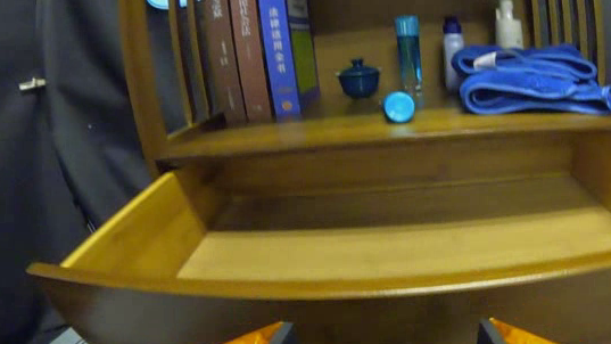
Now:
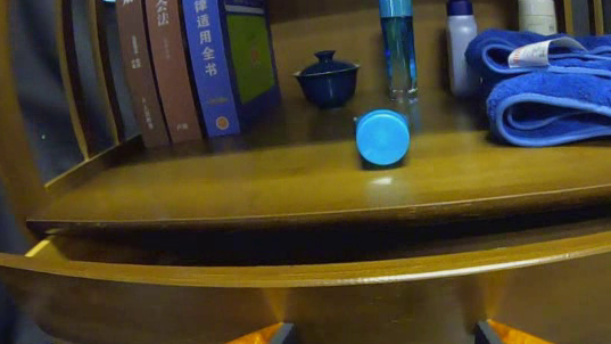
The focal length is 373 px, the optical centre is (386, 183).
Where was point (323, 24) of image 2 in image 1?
[353, 37]
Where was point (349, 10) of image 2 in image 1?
[373, 28]
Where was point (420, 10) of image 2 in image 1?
[424, 30]
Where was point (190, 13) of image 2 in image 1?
[267, 28]
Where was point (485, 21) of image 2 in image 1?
[471, 36]
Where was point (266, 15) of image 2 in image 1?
[311, 29]
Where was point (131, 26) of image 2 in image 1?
[221, 34]
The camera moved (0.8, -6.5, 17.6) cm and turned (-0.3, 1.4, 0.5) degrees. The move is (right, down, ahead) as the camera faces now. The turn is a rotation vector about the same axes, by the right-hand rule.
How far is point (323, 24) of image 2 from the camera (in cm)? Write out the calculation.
In image 1: (353, 37)
Lens distortion: too large to triangulate
Estimated depth ≈ 44.6 cm
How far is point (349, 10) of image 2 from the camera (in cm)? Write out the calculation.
In image 1: (373, 28)
Lens distortion: too large to triangulate
Estimated depth ≈ 43.7 cm
